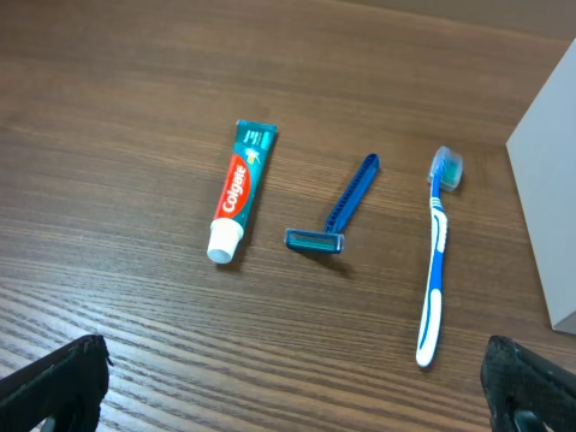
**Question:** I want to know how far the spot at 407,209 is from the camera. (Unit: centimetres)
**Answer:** 29.6 centimetres, roughly.

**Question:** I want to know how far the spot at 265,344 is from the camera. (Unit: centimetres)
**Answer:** I'd estimate 22.2 centimetres.

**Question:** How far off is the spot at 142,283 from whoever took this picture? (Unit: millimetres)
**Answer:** I'd estimate 242 millimetres.

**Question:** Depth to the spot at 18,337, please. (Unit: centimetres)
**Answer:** Roughly 21.7 centimetres.

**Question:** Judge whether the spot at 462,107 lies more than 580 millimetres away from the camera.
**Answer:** No.

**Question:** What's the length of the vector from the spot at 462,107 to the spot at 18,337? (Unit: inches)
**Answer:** About 16.2 inches, straight-line.

